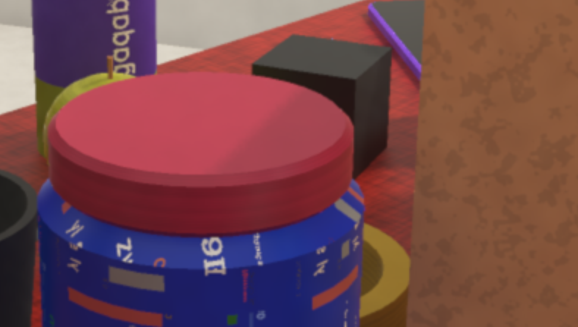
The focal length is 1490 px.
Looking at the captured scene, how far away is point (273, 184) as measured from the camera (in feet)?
1.059

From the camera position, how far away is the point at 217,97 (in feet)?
1.196

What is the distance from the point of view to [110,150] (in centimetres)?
33.1

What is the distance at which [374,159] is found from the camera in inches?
28.70

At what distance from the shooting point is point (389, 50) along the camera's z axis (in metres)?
0.722

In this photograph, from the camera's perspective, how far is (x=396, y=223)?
26.02 inches

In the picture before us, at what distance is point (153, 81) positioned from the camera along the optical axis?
37.5 cm

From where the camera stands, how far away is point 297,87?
14.67 inches

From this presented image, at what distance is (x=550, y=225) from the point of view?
1.183ft
